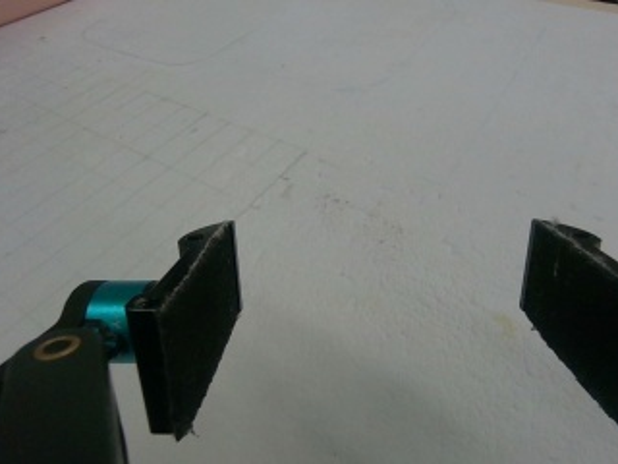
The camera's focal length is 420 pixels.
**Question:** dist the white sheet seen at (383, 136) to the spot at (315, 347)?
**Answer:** 131 mm

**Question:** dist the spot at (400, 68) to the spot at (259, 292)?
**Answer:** 193 mm

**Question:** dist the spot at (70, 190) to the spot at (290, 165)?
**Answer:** 118 mm

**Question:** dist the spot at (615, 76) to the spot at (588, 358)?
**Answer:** 261 mm

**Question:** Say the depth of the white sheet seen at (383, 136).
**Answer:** 235 mm

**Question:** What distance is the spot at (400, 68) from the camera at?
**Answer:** 283 mm

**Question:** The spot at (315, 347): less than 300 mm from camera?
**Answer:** yes

